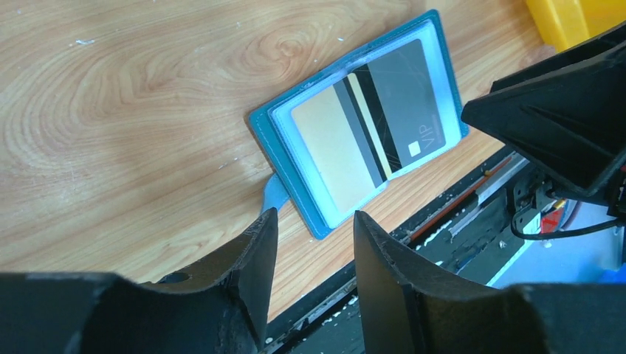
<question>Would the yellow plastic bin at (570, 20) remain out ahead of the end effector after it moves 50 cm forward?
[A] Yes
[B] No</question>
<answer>B</answer>
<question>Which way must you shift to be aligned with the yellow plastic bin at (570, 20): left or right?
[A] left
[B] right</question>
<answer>B</answer>
